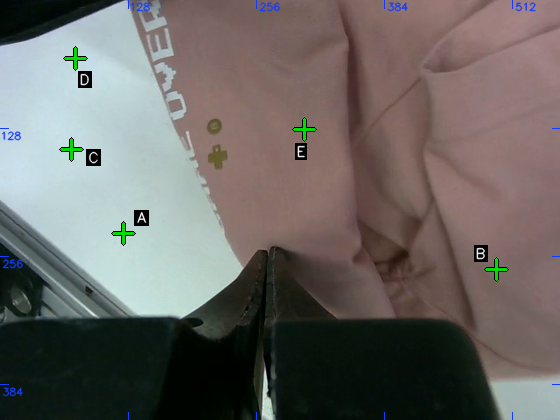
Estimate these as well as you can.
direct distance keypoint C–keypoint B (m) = 0.28
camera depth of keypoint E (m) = 0.13
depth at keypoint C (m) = 0.26
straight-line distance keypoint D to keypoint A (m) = 0.13
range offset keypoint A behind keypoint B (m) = 0.14
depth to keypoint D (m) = 0.23
